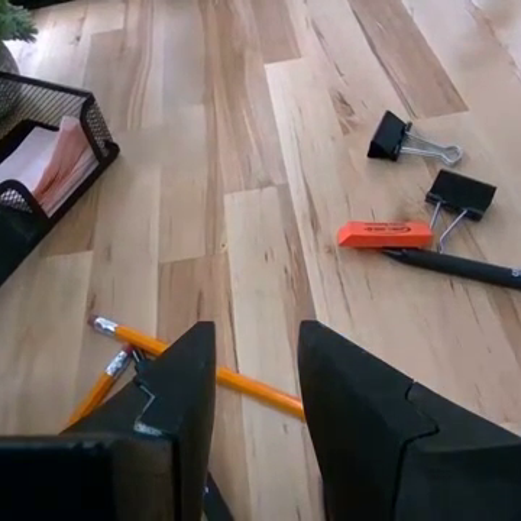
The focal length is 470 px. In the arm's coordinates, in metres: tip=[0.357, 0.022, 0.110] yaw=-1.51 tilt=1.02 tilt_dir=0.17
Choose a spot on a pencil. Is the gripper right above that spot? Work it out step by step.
Pencil: pixel (285, 403)
Going straight down, the gripper lands at: (299, 482)
Gap right in the image: about -0.003 m
Gap up in the image: about 0.034 m
Image right, in the arm's axes = (cos(yaw), sin(yaw)) = (cos(-1.51), sin(-1.51)) = (0.061, -0.998)
Image up, in the arm's axes = (-sin(yaw), cos(yaw)) = (0.998, 0.061)
Move = gap right * image right + gap up * image up = -0.003 * (0.061, -0.998) + 0.034 * (0.998, 0.061) = (0.034, 0.005) m
Goal = tip + move = (0.357, 0.022) + (0.034, 0.005) = (0.391, 0.027) m
Distance to move = sqrt(0.034^2 + 0.005^2) = 0.034 m
Lined up (within 0.02 m)? 0.034 >= 0.02, so no
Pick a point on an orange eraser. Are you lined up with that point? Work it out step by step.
Orange eraser: pixel (359, 233)
Going straight down, the gripper lands at: (299, 482)
Gap right in the image: about 0.047 m
Gap up in the image: about 0.122 m
Image right, in the arm's axes = (cos(yaw), sin(yaw)) = (cos(-1.51), sin(-1.51)) = (0.061, -0.998)
Image up, in the arm's axes = (-sin(yaw), cos(yaw)) = (0.998, 0.061)
Move = gap right * image right + gap up * image up = 0.047 * (0.061, -0.998) + 0.122 * (0.998, 0.061) = (0.125, -0.039) m
Goal = tip + move = (0.357, 0.022) + (0.125, -0.039) = (0.482, -0.017) m
Distance to move = sqrt(0.125^2 + (-0.039)^2) = 0.131 m
Lined up (within 0.02 m)? 0.131 >= 0.02, so no
